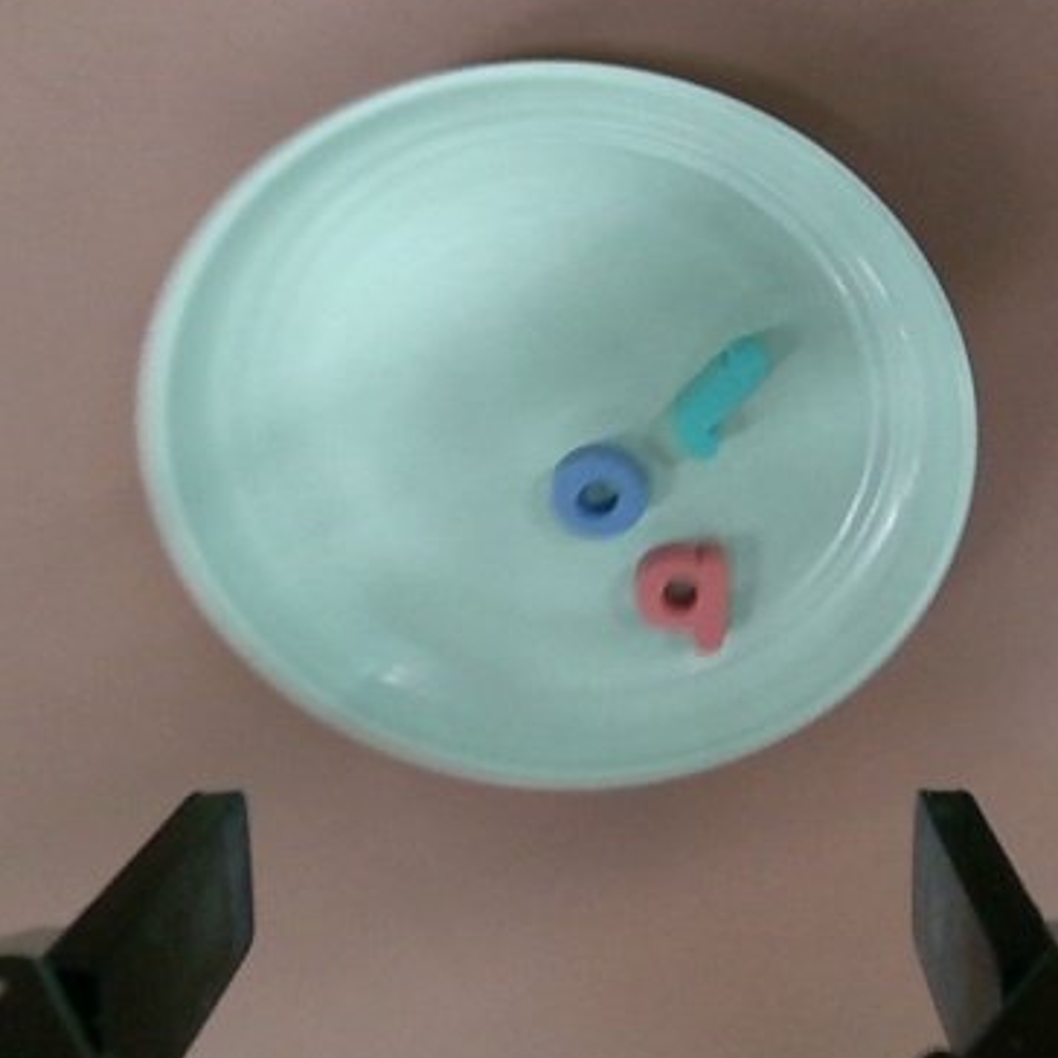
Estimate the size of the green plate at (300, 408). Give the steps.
True span ≈ 19.6 cm
Opposite edges: (141, 396), (976, 456)
Span in the image = √((976 - 141)² + (456 - 396)²) = 837 px
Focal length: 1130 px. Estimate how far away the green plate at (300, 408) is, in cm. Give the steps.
Distance from the camera = focal length × true span / span in the image = 1130 × 19.6 / 837 = 26.5 cm
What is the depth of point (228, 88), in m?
0.26
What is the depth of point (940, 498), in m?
0.28
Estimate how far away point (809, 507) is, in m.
0.30
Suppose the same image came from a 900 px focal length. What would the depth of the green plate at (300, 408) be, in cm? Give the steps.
Distance from the camera = focal length × true span / span in the image = 900 × 19.6 / 837 = 21.1 cm
